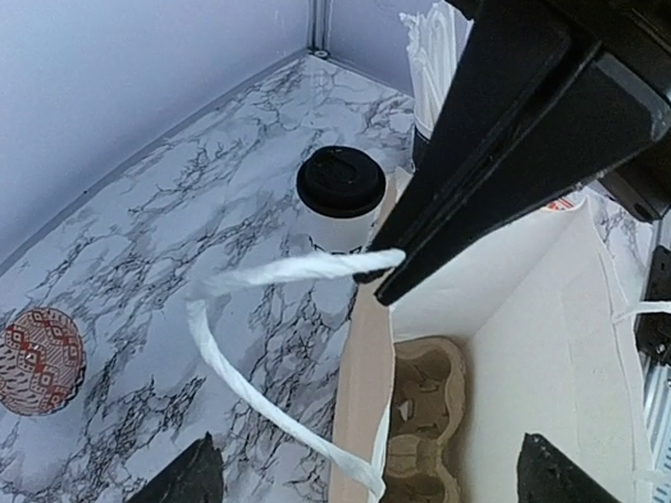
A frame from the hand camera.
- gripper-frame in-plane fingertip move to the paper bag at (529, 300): 12.2 cm to the right / 8.2 cm down
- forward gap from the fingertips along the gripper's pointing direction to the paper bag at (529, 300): 19.9 cm
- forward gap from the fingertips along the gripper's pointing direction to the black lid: 33.1 cm
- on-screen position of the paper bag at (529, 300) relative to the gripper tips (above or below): above
